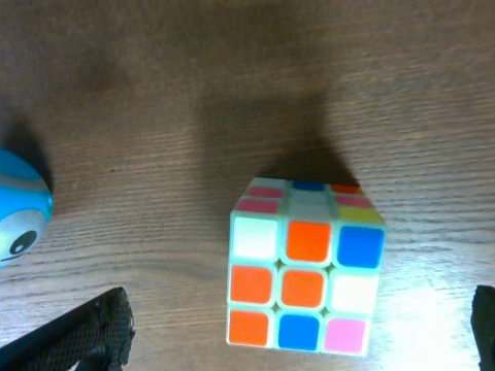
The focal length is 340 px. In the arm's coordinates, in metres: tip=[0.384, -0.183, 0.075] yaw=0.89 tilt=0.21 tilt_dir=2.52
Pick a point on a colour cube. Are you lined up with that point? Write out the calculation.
Colour cube: pixel (306, 225)
Spot straight below the gripper: (293, 264)
Offset right in the picture ≈ 0.004 m
Offset up in the picture ≈ 0.015 m
Picture right, in the arm's axes = (cos(yaw), sin(yaw)) = (cos(0.89), sin(0.89)) = (0.629, 0.777)
Picture up, in the arm's axes = (-sin(yaw), cos(yaw)) = (-0.777, 0.629)
Move = offset right × picture right + offset up × picture up = 0.004 × (0.629, 0.777) + 0.015 × (-0.777, 0.629) = (-0.009, 0.013) m
New position = tip + move = (0.384, -0.183) + (-0.009, 0.013) = (0.375, -0.170) m
Distance to move = √((-0.009)² + 0.013²) = 0.016 m
Lined up (within 0.02 m)? 0.016 < 0.02, so yes
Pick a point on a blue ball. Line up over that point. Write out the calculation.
Blue ball: pixel (8, 194)
Spot straight below the gripper: (293, 264)
Offset right in the picture ≈ -0.121 m
Offset up in the picture ≈ 0.019 m
Picture right, in the arm's axes = (cos(yaw), sin(yaw)) = (cos(0.89), sin(0.89)) = (0.629, 0.777)
Picture up, in the arm's axes = (-sin(yaw), cos(yaw)) = (-0.777, 0.629)
Move = offset right × picture right + offset up × picture up = -0.121 × (0.629, 0.777) + 0.019 × (-0.777, 0.629) = (-0.091, -0.082) m
New position = tip + move = (0.384, -0.183) + (-0.091, -0.082) = (0.293, -0.265) m
Distance to move = √((-0.091)² + (-0.082)²) = 0.122 m
Lined up before the move (within 0.02 m)? 0.122 ≥ 0.02, so no
